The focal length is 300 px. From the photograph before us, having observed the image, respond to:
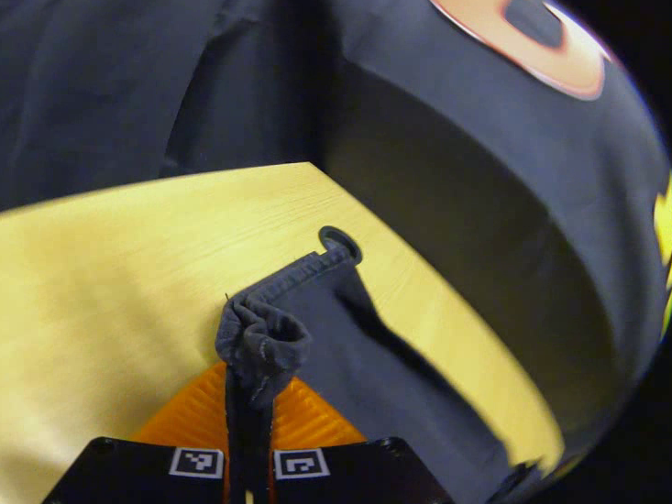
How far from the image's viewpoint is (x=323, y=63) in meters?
0.353

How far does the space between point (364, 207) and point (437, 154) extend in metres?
0.154

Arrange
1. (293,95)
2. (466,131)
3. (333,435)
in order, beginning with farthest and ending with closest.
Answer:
(293,95), (466,131), (333,435)

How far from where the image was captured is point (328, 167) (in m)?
0.465

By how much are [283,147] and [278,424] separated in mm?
489

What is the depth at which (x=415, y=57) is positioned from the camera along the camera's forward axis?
0.981 ft

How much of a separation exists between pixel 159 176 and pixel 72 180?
7.37 inches

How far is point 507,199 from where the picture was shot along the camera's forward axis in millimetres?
336

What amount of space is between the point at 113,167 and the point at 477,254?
64.4 cm

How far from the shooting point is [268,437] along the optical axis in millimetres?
81

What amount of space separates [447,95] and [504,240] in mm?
223

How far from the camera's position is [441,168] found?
14.12 inches

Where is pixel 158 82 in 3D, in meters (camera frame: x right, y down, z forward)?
(-0.269, -0.328, 0.344)

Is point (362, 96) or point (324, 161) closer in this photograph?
point (362, 96)

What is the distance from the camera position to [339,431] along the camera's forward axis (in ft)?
0.291

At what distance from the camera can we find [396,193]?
41.9 cm

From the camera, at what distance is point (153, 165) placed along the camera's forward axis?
466 millimetres

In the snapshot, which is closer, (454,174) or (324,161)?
(454,174)

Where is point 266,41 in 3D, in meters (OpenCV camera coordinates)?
(-0.081, -0.387, 0.350)

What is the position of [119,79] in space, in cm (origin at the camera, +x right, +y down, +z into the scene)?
(-31.2, -32.1, 28.9)

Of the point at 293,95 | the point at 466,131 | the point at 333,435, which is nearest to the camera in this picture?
the point at 333,435

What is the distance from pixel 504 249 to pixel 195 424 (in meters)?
0.410
